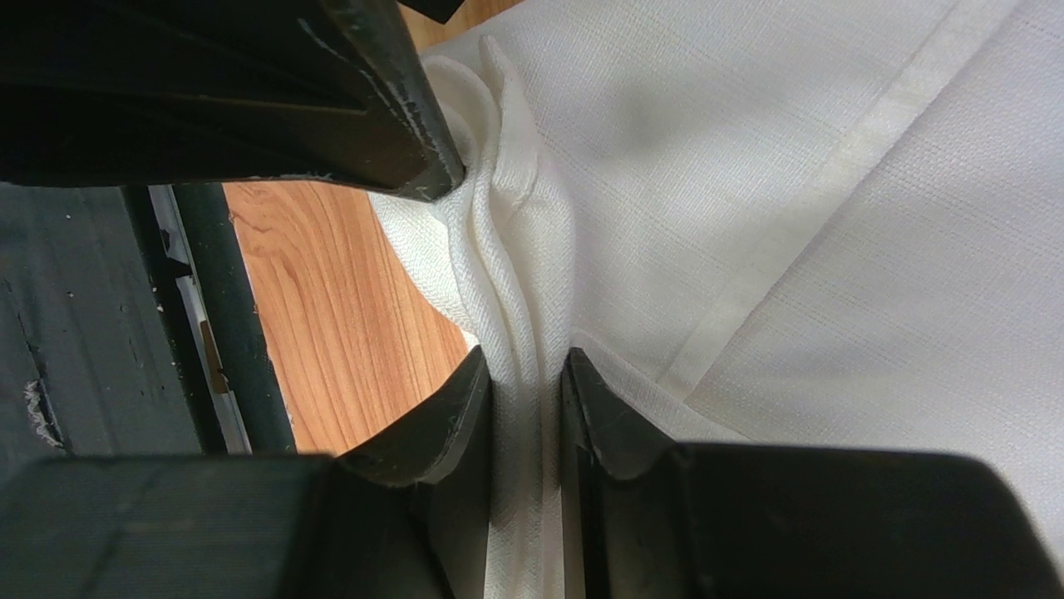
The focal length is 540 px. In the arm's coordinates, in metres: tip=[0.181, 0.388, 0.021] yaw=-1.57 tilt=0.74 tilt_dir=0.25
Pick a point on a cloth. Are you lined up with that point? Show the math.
Cloth: at (751, 213)
Spot straight below the gripper: (522, 359)
Offset right in the image ≈ 0.059 m
Offset up in the image ≈ 0.040 m
Image right, in the arm's axes = (cos(yaw), sin(yaw)) = (cos(-1.57), sin(-1.57)) = (0.001, -1.000)
Image up, in the arm's axes = (-sin(yaw), cos(yaw)) = (1.000, 0.001)
Move = offset right × image right + offset up × image up = 0.059 × (0.001, -1.000) + 0.040 × (1.000, 0.001) = (0.040, -0.059) m
New position = tip + move = (0.181, 0.388) + (0.040, -0.059) = (0.221, 0.329) m
Distance to move = √(0.040² + (-0.059)²) = 0.071 m
Lined up (within 0.02 m)? 0.071 ≥ 0.02, so no
